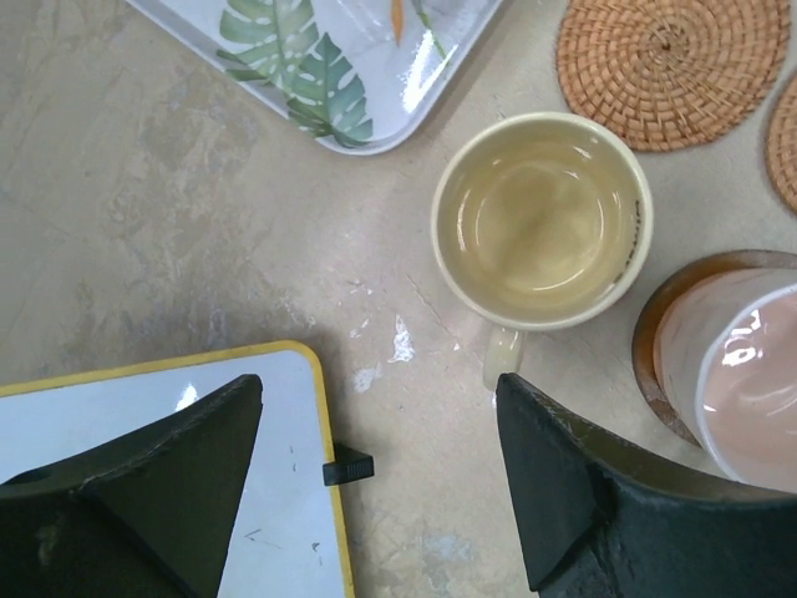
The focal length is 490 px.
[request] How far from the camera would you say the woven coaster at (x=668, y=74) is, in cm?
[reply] 24.6 centimetres.
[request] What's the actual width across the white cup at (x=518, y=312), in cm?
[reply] 7.9 centimetres.
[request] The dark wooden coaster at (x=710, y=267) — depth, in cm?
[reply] 24.5 centimetres.
